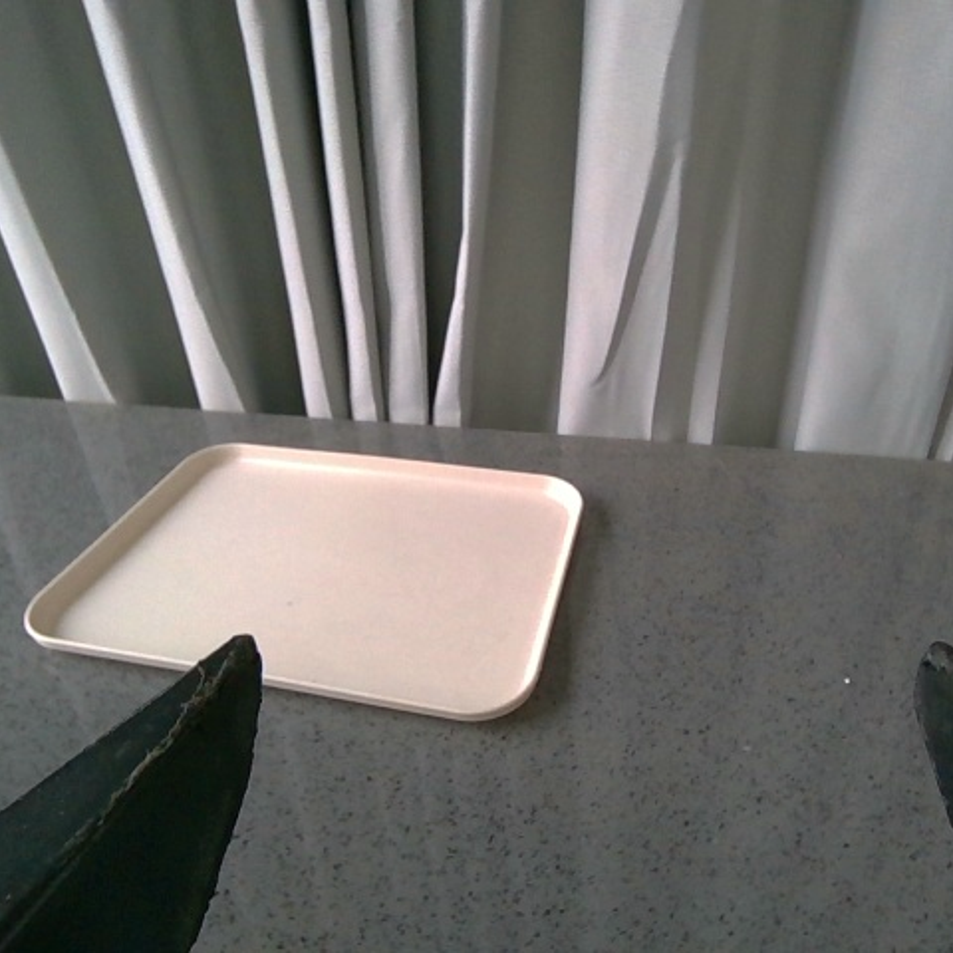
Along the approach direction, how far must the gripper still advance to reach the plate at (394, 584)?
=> 12 in in the pointing direction.
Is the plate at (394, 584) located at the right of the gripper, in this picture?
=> No.
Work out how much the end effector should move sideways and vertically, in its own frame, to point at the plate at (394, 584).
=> You'd move 4 in to the left and 9 in down.
